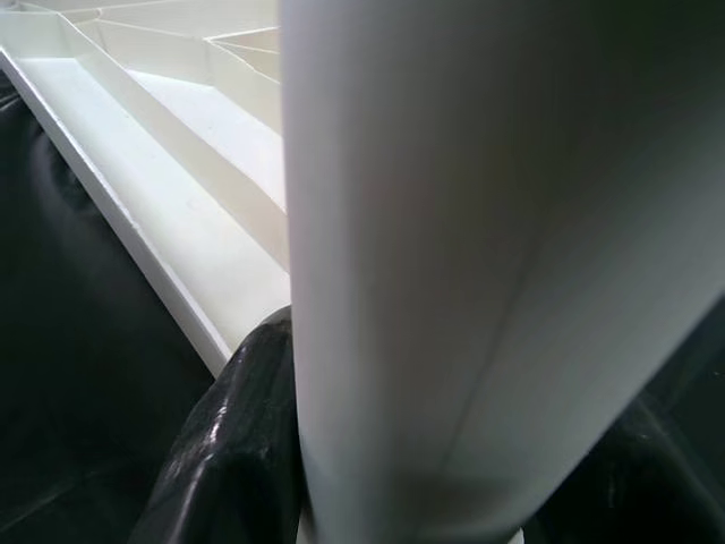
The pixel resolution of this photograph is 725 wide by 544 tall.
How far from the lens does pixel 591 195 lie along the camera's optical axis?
0.048m

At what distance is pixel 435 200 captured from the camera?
0.049 metres

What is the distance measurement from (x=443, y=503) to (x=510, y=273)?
1.20 inches

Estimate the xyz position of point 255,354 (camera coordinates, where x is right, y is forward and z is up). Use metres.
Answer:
(-0.016, 0.066, -0.013)

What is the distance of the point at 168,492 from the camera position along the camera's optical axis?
0.177ft

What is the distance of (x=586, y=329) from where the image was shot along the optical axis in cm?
5.7

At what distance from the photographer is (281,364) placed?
0.065m

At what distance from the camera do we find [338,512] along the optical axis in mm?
63

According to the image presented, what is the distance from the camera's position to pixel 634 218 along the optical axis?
0.049 meters

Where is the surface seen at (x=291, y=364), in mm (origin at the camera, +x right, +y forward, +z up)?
(-10, 65, -14)

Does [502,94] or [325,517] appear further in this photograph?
[325,517]

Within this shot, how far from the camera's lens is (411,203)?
50 millimetres

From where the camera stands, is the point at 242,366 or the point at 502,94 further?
the point at 242,366

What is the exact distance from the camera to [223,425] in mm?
58

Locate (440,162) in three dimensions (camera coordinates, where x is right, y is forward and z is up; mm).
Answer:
(8, 48, 11)

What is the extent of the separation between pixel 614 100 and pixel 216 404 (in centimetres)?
5.8

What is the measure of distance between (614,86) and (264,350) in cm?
5.3

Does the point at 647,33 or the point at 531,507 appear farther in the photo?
the point at 531,507

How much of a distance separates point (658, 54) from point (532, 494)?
5.3cm
